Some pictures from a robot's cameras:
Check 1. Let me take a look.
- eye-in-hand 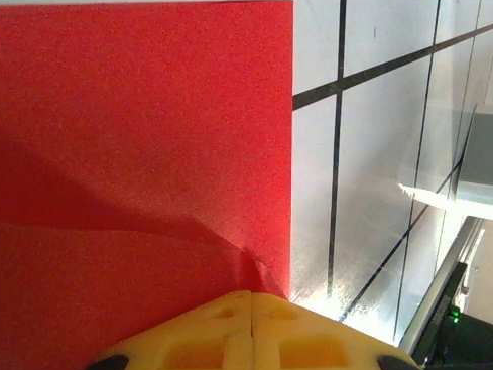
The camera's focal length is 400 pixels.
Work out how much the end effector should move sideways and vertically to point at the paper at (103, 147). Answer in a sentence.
The move is 2 centimetres to the left and 5 centimetres up.
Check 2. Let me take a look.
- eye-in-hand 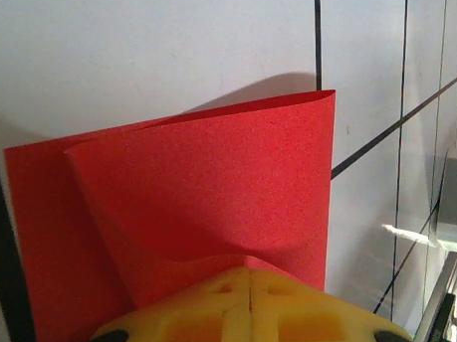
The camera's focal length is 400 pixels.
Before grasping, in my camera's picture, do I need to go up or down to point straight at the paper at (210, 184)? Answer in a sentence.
Nudge it up.
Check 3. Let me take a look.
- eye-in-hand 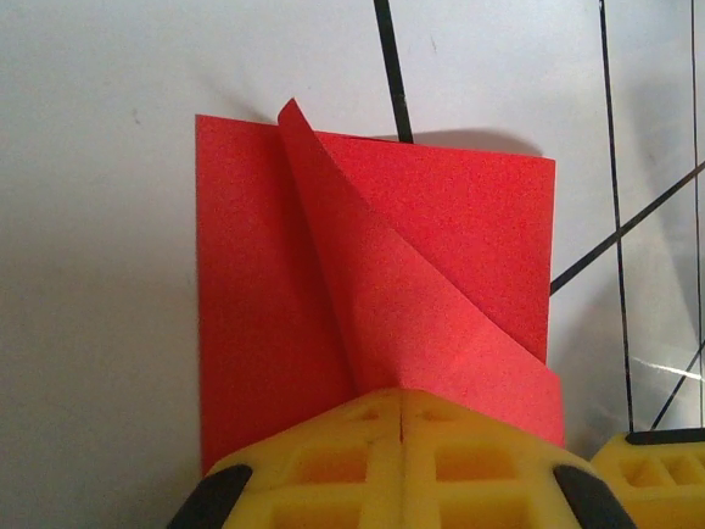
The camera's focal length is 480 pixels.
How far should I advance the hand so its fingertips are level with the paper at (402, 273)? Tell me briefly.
Still 1 centimetre.
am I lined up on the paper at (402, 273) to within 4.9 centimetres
yes
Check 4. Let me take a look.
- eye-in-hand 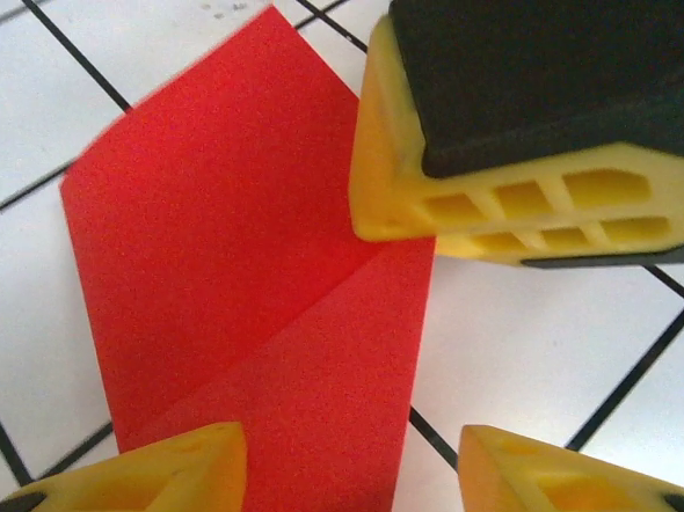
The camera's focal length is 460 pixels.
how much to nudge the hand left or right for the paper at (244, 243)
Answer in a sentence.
My estimate is 4 centimetres to the left.
